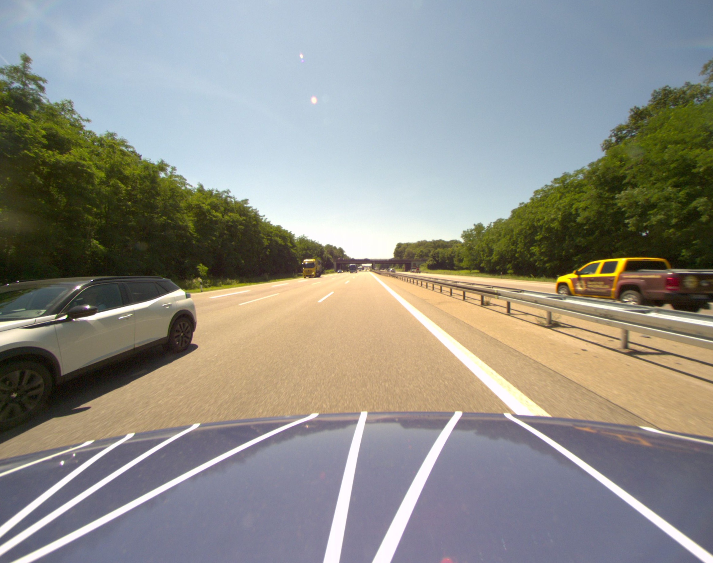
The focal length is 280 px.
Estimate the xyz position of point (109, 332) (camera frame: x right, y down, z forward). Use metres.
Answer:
(-3.53, 0.73, 4.14)

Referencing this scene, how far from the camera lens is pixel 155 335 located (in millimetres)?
4998

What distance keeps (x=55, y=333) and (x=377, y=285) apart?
22.9 metres

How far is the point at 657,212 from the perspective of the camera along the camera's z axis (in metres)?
21.0

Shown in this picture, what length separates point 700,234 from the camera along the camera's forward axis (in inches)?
809

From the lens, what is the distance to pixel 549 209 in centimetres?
3739

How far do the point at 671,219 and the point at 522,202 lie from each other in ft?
83.4

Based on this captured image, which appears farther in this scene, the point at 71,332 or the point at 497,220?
the point at 497,220

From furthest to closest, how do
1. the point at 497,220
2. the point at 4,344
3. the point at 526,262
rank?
the point at 497,220 → the point at 526,262 → the point at 4,344

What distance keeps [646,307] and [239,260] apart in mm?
42923

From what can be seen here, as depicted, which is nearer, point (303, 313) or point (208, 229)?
point (303, 313)

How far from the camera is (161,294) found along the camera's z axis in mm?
5474

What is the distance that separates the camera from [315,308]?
12.0 m

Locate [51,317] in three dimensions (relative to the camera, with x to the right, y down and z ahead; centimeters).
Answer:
(-507, 59, 483)

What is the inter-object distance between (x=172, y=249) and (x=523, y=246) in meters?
48.9

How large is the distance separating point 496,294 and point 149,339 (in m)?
8.72

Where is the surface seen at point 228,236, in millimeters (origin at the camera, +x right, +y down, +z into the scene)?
(-18778, -6733, 41644)

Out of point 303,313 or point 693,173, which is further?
point 693,173

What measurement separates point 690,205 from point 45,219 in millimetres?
46403

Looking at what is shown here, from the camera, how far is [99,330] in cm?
401

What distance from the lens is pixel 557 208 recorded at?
1315 inches

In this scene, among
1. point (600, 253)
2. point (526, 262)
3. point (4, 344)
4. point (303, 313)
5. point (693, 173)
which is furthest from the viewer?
point (526, 262)

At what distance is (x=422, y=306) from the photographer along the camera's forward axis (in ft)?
37.2
